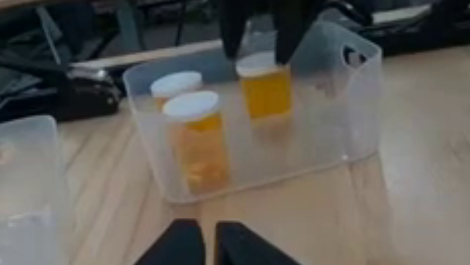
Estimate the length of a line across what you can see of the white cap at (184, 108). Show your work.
Real size ~ 4.4 cm
Edge pixels: (163, 114), (218, 100)
Apparent size = sqrt((218 - 163)**2 + (114 - 100)**2) = 57 px
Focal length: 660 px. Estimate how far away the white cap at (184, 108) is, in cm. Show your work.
Depth = focal length * real size / apparent size = 660 * 4.4 / 57 = 50.9 cm
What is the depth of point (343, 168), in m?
0.520
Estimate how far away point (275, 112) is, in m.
0.532
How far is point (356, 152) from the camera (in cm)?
52.6
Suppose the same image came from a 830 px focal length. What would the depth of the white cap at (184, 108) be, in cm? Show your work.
Depth = focal length * real size / apparent size = 830 * 4.4 / 57 = 64.1 cm
